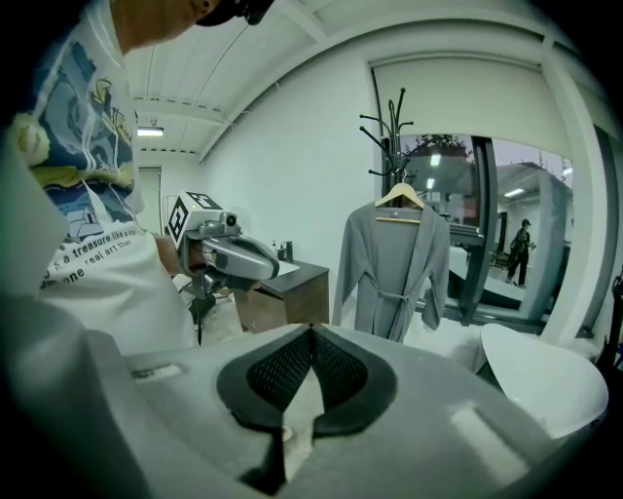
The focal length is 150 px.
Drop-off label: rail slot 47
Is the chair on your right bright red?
No, the chair on the right is white.

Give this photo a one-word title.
Robe

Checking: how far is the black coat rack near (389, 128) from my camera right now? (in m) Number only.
0.53

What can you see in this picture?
A garment hangs from a rack near large windows in a white room, with a person holding a gripper device on the left and a small desk behind.

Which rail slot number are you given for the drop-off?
Slot 47

